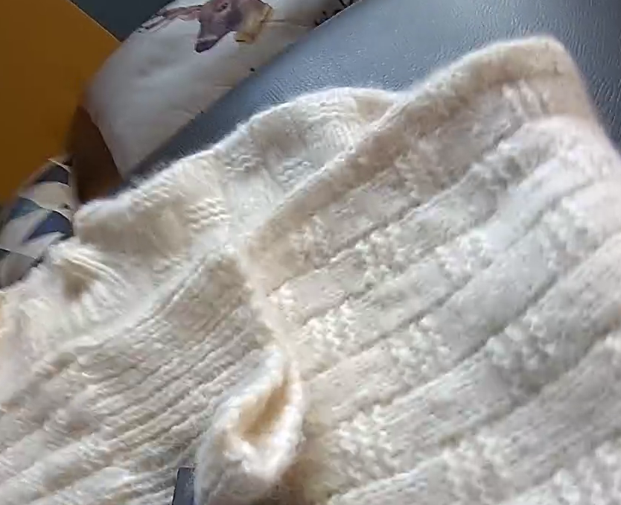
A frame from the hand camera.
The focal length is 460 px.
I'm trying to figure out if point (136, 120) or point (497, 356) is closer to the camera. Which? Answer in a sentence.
Point (497, 356) is closest.
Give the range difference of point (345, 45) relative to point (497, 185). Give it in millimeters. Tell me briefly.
109 mm behind.
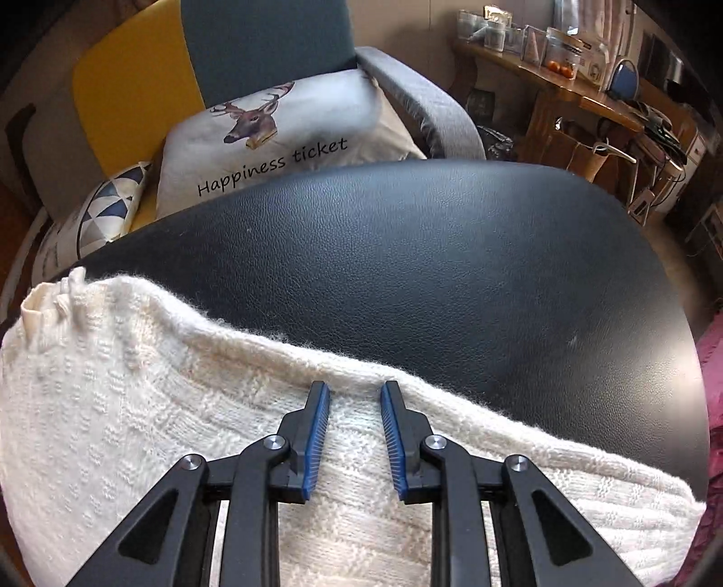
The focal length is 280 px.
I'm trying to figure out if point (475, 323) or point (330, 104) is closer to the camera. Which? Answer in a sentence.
Point (475, 323) is closest.
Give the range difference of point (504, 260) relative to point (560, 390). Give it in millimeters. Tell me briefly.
37 mm behind.
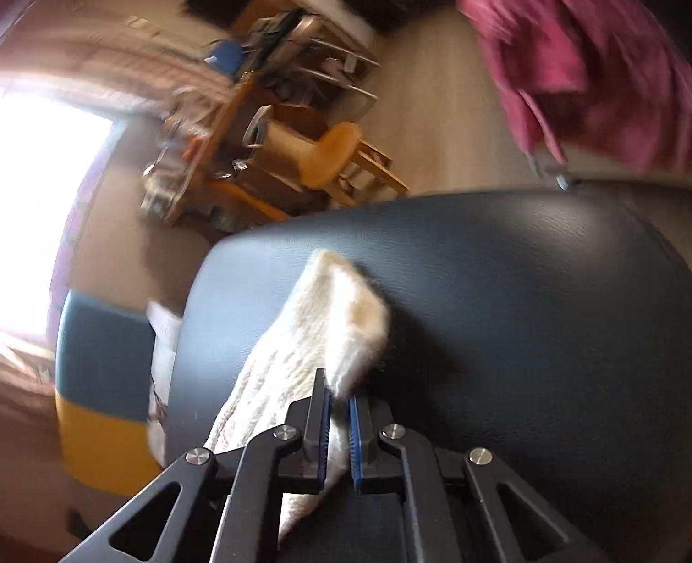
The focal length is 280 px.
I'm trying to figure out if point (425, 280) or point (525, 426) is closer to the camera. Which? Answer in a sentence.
Point (525, 426) is closest.
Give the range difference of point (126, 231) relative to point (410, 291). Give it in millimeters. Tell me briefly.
834 mm behind.
